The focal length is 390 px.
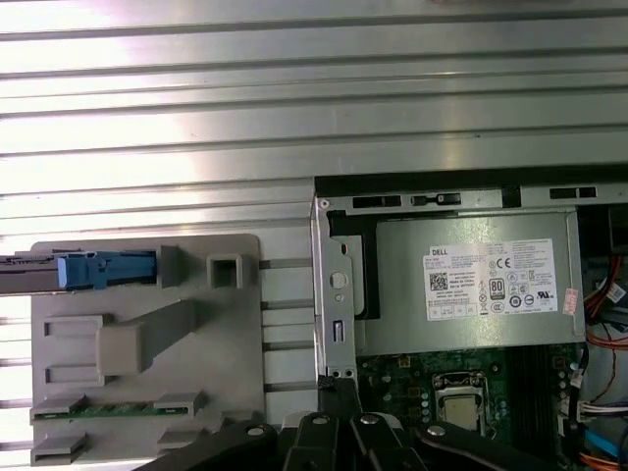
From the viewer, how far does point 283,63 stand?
1.260ft

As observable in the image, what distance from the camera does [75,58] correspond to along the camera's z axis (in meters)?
0.380

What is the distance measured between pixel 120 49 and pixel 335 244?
0.329 m

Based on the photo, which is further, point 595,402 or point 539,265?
point 595,402

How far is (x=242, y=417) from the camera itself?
1.202 feet

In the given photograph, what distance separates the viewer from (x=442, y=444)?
0.098m

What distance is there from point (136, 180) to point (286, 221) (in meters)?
0.152

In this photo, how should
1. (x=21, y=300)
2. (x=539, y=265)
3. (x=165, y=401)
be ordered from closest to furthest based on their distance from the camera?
(x=539, y=265), (x=165, y=401), (x=21, y=300)

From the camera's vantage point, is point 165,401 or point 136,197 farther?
point 136,197

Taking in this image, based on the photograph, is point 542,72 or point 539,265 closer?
point 539,265

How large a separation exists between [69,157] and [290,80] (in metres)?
0.231

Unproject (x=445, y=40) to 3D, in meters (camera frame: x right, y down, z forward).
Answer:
(0.133, -0.201, 0.388)

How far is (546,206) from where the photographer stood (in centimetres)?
21.7

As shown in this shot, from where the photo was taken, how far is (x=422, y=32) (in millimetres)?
388

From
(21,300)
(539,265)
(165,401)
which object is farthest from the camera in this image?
(21,300)

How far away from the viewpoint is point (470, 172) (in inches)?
8.43

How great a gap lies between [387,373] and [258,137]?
256mm

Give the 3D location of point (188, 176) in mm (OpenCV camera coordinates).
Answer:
(-123, -63, 379)

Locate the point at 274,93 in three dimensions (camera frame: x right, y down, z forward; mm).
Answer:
(-40, -145, 383)

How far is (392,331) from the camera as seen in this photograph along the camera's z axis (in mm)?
221

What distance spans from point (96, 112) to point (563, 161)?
1.537 feet

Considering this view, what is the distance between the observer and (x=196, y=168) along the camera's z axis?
37.9cm

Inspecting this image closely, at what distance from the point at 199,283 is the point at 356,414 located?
282 millimetres
